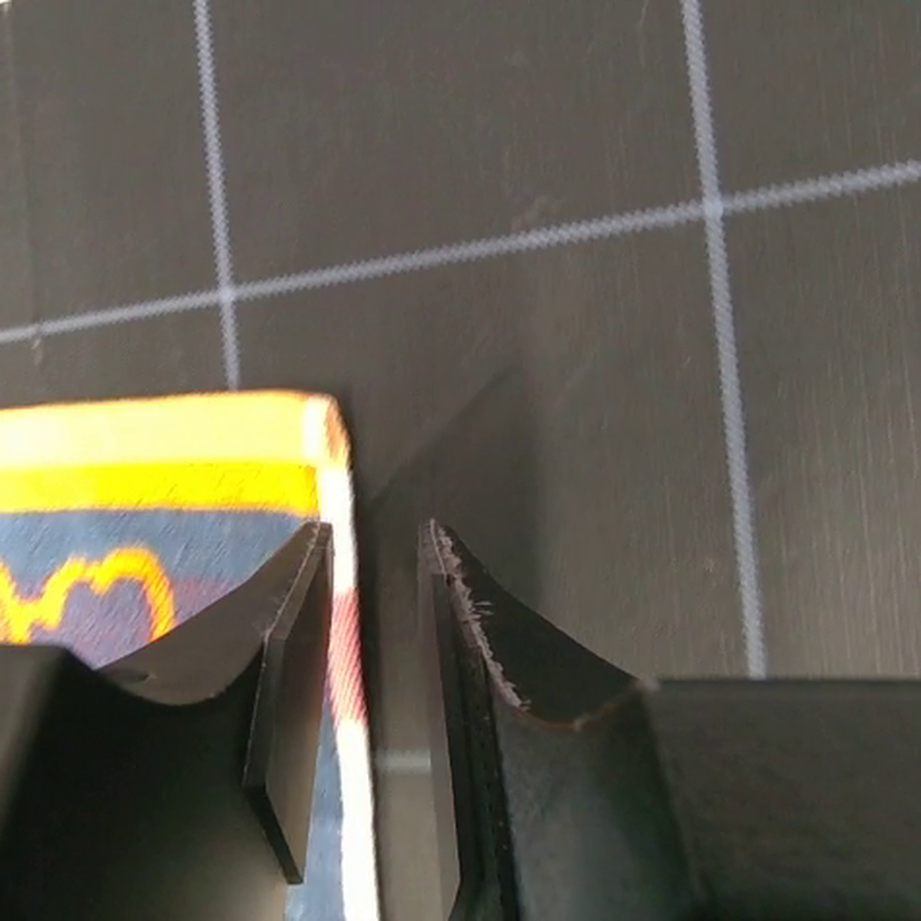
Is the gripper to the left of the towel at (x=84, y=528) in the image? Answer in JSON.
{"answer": false}
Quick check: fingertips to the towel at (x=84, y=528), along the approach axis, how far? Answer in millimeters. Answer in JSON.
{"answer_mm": 21}
